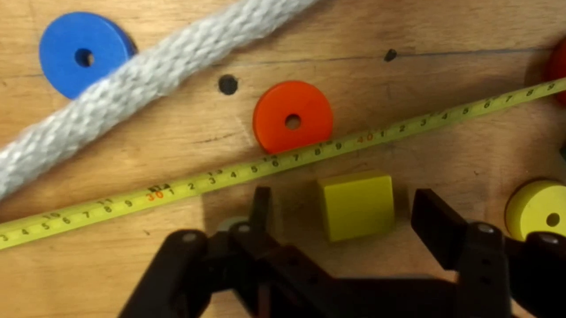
Prompt: Measured from the camera, what are the coordinates of the orange-red disc along x right, y forward, z up? Please use centimetres.
Response: -0.3, 14.4, 1.9

